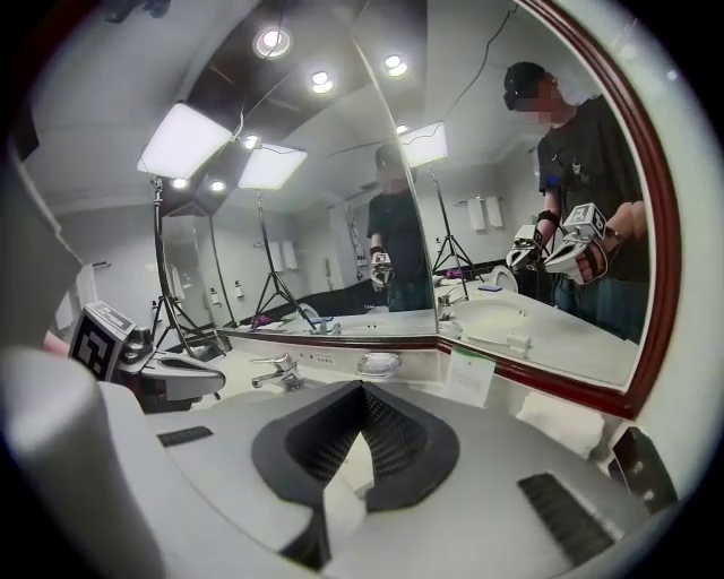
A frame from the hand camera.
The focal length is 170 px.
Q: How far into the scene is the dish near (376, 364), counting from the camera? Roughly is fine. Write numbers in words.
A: Forty centimetres.
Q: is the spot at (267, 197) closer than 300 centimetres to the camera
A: Yes.
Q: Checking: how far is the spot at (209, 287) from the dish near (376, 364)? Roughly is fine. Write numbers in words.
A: One hundred seventy-four centimetres.
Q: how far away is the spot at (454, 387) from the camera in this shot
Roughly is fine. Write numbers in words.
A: Twenty-eight centimetres.
